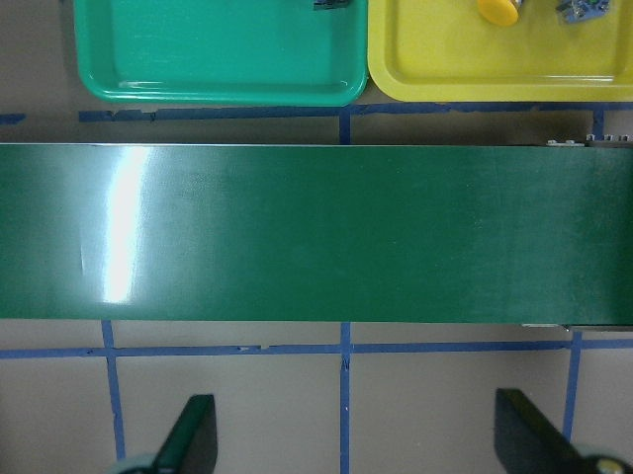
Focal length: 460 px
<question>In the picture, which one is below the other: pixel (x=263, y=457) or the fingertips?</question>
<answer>Pixel (x=263, y=457)</answer>
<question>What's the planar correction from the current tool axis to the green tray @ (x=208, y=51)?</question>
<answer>Left: 113 mm, up: 202 mm</answer>
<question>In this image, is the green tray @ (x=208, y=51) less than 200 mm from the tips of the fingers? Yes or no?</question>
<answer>No</answer>
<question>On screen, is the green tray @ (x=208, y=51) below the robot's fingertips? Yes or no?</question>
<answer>No</answer>
